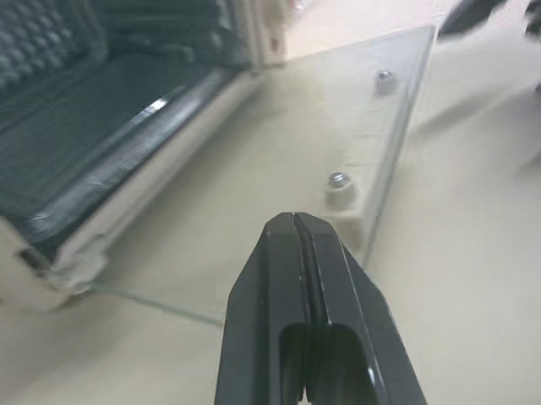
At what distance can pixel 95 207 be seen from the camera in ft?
0.601

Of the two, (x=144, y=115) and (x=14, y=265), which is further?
(x=144, y=115)

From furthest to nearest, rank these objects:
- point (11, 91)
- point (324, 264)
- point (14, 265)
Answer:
point (11, 91)
point (14, 265)
point (324, 264)

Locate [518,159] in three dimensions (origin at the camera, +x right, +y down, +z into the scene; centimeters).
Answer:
(16.5, -2.9, 21.8)

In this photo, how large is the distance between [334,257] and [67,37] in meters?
0.438

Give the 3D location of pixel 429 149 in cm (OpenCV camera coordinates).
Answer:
(11.2, -3.8, 23.4)

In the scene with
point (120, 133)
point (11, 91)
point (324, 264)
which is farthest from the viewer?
point (11, 91)

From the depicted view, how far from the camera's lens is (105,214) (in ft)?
0.600

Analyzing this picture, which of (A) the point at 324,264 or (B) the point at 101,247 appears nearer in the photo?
(A) the point at 324,264

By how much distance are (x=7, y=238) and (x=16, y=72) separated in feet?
0.915

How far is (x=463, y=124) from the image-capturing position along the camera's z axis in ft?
0.823

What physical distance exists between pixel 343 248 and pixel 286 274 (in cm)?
1.6

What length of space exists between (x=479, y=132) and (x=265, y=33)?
0.194 metres

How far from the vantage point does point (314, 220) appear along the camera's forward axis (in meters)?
0.083

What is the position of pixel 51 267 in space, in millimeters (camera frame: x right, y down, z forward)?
(-113, 33, 171)

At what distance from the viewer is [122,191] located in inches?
7.60

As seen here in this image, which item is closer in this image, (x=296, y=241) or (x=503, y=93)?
(x=296, y=241)

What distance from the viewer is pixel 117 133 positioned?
0.783 ft

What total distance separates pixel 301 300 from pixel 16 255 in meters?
0.170

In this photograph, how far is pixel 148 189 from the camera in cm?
20.2

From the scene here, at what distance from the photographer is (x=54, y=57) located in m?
0.369

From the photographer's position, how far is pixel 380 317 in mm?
61

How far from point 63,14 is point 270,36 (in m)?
0.244
